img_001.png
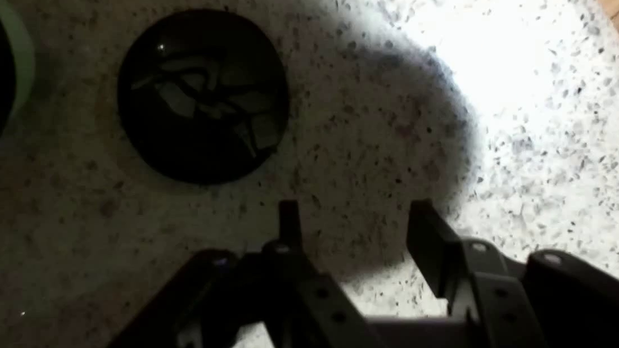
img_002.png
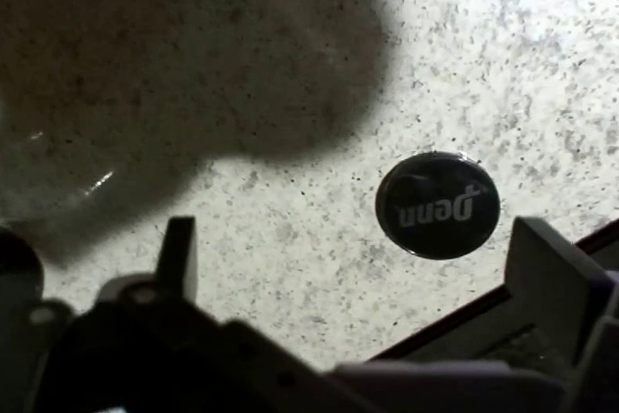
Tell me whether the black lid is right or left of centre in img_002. right
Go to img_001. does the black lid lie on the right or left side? left
